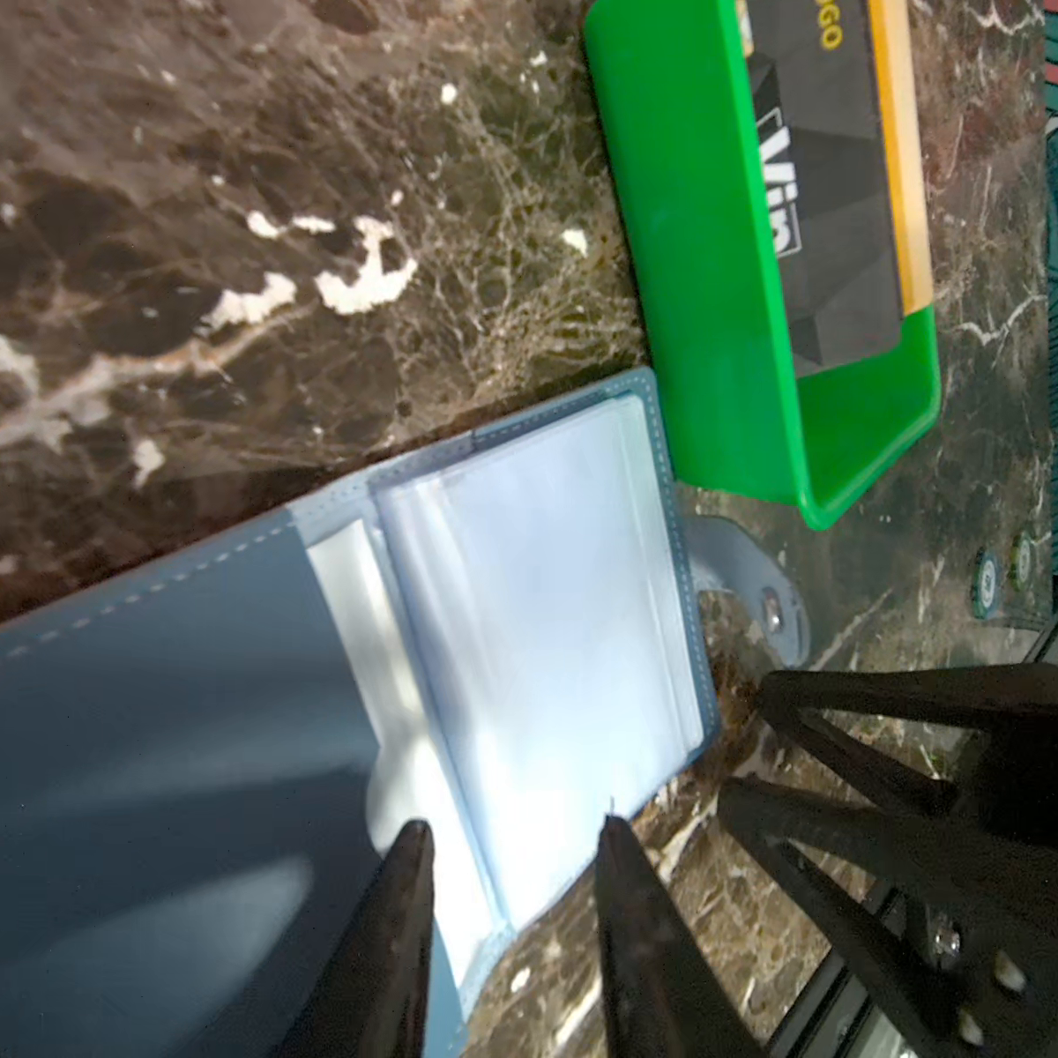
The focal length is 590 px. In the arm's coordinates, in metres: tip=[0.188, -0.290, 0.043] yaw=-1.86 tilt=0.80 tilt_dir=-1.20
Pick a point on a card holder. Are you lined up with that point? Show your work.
Card holder: at (82, 824)
Spot straight below the gripper: (415, 791)
Offset right in the image ≈ -0.052 m
Offset up in the image ≈ 0.012 m, ignoring height (the point only appears below the landing spot because of the viewpoint)
Image right, in the arm's axes = (cos(yaw), sin(yaw)) = (cos(-1.86), sin(-1.86)) = (-0.285, -0.958)
Image up, in the arm's axes = (-sin(yaw), cos(yaw)) = (0.958, -0.285)
Move = offset right × image right + offset up × image up = -0.052 × (-0.285, -0.958) + 0.012 × (0.958, -0.285) = (0.026, 0.046) m
New position = tip + move = (0.188, -0.290) + (0.026, 0.046) = (0.214, -0.244) m
Distance to move = √(0.026² + 0.046²) = 0.053 m
Lined up (within 0.02 m)? 0.053 ≥ 0.02, so no
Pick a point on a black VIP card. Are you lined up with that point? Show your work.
Black VIP card: at (805, 38)
Spot straight below the gripper: (415, 791)
Offset right in the image ≈ 0.076 m
Offset up in the image ≈ 0.150 m
Image right, in the arm's axes = (cos(yaw), sin(yaw)) = (cos(-1.86), sin(-1.86)) = (-0.285, -0.958)
Image up, in the arm's axes = (-sin(yaw), cos(yaw)) = (0.958, -0.285)
Move = offset right × image right + offset up × image up = 0.076 × (-0.285, -0.958) + 0.150 × (0.958, -0.285) = (0.122, -0.116) m
New position = tip + move = (0.188, -0.290) + (0.122, -0.116) = (0.310, -0.406) m
Distance to move = √(0.122² + (-0.116)²) = 0.168 m
Lined up (within 0.02 m)? 0.168 ≥ 0.02, so no
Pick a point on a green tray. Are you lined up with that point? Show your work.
Green tray: at (770, 435)
Spot straight below the gripper: (415, 791)
Offset right in the image ≈ 0.072 m
Offset up in the image ≈ 0.067 m
Image right, in the arm's axes = (cos(yaw), sin(yaw)) = (cos(-1.86), sin(-1.86)) = (-0.285, -0.958)
Image up, in the arm's axes = (-sin(yaw), cos(yaw)) = (0.958, -0.285)
Move = offset right × image right + offset up × image up = 0.072 × (-0.285, -0.958) + 0.067 × (0.958, -0.285) = (0.044, -0.088) m
New position = tip + move = (0.188, -0.290) + (0.044, -0.088) = (0.232, -0.378) m
Distance to move = √(0.044² + (-0.088)²) = 0.098 m
Lined up (within 0.02 m)? 0.098 ≥ 0.02, so no
